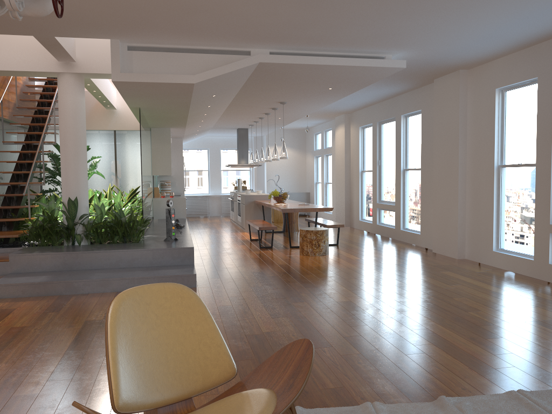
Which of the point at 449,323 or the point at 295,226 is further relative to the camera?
the point at 295,226

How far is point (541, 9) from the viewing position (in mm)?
4326

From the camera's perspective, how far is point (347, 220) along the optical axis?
1156 cm

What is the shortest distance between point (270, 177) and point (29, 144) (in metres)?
8.19

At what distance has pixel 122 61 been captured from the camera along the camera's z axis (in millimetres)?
5254

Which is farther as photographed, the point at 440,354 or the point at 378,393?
the point at 440,354

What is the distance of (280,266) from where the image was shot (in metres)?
6.53

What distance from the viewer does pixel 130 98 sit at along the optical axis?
20.4 ft

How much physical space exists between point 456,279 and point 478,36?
2719 mm

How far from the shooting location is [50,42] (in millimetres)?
5199

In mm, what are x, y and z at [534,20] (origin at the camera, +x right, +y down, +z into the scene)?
(2512, -1810, 4645)

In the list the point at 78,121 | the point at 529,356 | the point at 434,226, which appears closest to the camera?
the point at 529,356

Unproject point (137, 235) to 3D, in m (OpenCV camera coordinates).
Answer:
(-1.83, 0.37, 6.32)

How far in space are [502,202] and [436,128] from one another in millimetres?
1708

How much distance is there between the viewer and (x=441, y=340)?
3522mm

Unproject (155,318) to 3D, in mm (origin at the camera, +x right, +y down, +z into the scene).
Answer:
(-532, 491, 2109)

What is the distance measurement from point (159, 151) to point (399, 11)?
6.67 meters

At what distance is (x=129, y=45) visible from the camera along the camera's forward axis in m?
5.26

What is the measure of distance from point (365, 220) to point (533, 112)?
17.6ft

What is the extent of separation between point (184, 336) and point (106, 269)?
3892 millimetres

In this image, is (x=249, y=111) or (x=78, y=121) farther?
(x=249, y=111)

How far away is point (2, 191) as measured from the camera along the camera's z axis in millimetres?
8222

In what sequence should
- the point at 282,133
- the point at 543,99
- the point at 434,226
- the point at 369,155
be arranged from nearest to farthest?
the point at 543,99 → the point at 434,226 → the point at 369,155 → the point at 282,133
